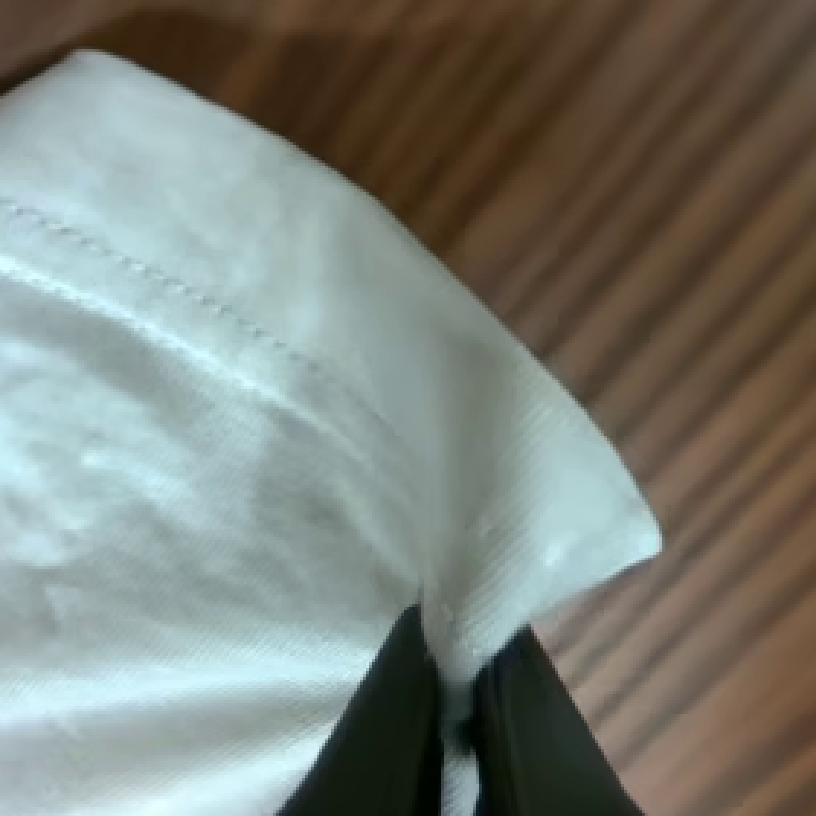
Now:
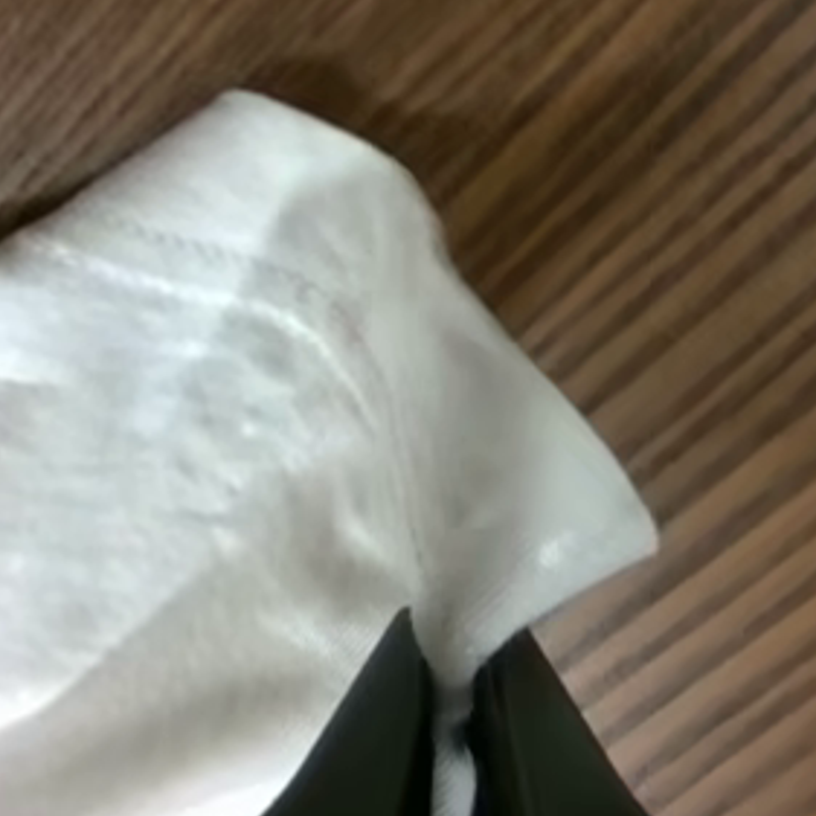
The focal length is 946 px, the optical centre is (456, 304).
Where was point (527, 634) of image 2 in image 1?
on the gripper
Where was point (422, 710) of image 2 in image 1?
on the gripper
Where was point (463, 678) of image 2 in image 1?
on the gripper
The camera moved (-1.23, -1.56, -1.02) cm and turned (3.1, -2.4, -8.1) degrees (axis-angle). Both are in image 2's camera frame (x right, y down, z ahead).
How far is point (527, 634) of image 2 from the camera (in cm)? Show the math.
Match in image 1: it moves with the camera, so can't triangulate
Estimated depth ≈ 8.3 cm
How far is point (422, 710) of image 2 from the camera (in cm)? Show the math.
Match in image 1: it moves with the camera, so can't triangulate
Estimated depth ≈ 7.3 cm
